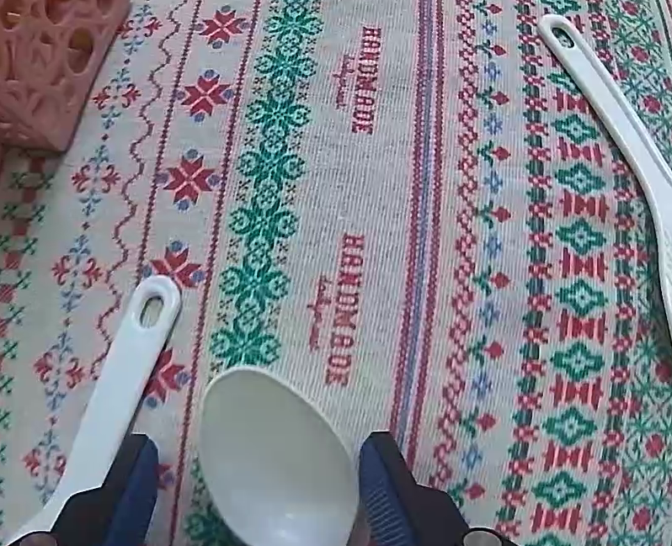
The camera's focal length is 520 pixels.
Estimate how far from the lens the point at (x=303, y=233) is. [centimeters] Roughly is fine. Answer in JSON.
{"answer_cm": 14}
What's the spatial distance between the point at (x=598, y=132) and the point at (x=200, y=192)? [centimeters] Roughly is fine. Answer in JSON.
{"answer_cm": 13}
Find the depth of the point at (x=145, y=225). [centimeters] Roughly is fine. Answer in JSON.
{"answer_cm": 15}
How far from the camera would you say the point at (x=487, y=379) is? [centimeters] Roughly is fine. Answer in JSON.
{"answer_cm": 13}
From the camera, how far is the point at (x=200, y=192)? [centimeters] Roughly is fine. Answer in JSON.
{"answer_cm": 15}
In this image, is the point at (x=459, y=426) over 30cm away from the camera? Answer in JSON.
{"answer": false}
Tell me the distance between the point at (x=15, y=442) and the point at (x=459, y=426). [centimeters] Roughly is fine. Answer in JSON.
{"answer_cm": 13}
